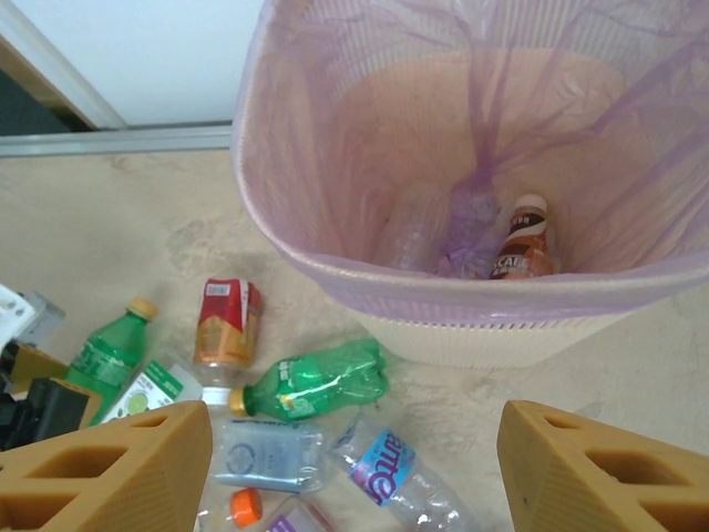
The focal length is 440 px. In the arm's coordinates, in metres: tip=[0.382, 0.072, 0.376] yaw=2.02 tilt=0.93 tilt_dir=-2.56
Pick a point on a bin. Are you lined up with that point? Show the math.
Bin: pixel (476, 290)
Spot straight below the gripper: (417, 459)
Offset right in the image ~ 0.035 m
Offset up in the image ~ 0.050 m
Image right, in the arm's axes = (cos(yaw), sin(yaw)) = (cos(2.02), sin(2.02)) = (-0.434, 0.901)
Image up, in the arm's axes = (-sin(yaw), cos(yaw)) = (-0.901, -0.434)
Move = offset right * image right + offset up * image up = 0.035 * (-0.434, 0.901) + 0.050 * (-0.901, -0.434) = (-0.060, 0.010) m
Goal = tip + move = (0.382, 0.072) + (-0.060, 0.010) = (0.322, 0.082) m
Length of the move = sqrt((-0.060)**2 + 0.010**2) = 0.061 m
Lined up (within 0.02 m)? 0.061 >= 0.02, so no
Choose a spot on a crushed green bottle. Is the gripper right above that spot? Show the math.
Crushed green bottle: pixel (316, 382)
Spot straight below the gripper: (417, 459)
Offset right in the image ~ -0.090 m
Offset up in the image ~ 0.065 m
Image right, in the arm's axes = (cos(yaw), sin(yaw)) = (cos(2.02), sin(2.02)) = (-0.434, 0.901)
Image up, in the arm's axes = (-sin(yaw), cos(yaw)) = (-0.901, -0.434)
Move = offset right * image right + offset up * image up = -0.090 * (-0.434, 0.901) + 0.065 * (-0.901, -0.434) = (-0.020, -0.109) m
Goal = tip + move = (0.382, 0.072) + (-0.020, -0.109) = (0.362, -0.037) m
Length of the move = sqrt((-0.020)**2 + (-0.109)**2) = 0.111 m
Lined up (within 0.02 m)? 0.111 >= 0.02, so no
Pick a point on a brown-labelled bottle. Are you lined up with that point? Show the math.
Brown-labelled bottle: pixel (523, 237)
Spot straight below the gripper: (417, 459)
Offset right in the image ~ 0.116 m
Offset up in the image ~ 0.198 m
Image right, in the arm's axes = (cos(yaw), sin(yaw)) = (cos(2.02), sin(2.02)) = (-0.434, 0.901)
Image up, in the arm's axes = (-sin(yaw), cos(yaw)) = (-0.901, -0.434)
Move = offset right * image right + offset up * image up = 0.116 * (-0.434, 0.901) + 0.198 * (-0.901, -0.434) = (-0.229, 0.019) m
Goal = tip + move = (0.382, 0.072) + (-0.229, 0.019) = (0.153, 0.091) m
Length of the move = sqrt((-0.229)**2 + 0.019**2) = 0.230 m
Lined up (within 0.02 m)? 0.230 >= 0.02, so no
